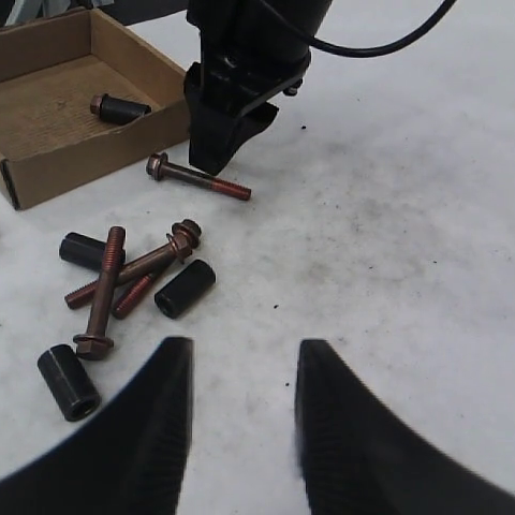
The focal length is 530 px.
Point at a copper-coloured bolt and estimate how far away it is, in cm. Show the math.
Position in the image: (130, 299)
Edges: (114, 315), (170, 259)
Size in the image = sqrt((170 - 114)**2 + (315 - 259)**2) = 79 px
Actual size ~ 4.4 cm
Depth = focal length * actual size / size in the image = 530 * 4.4 / 79 = 29.5 cm
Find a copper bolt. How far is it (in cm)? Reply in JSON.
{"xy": [182, 241], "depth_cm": 29.6}
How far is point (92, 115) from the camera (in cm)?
41.5
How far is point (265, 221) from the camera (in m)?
0.348
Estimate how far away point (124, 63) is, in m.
0.448
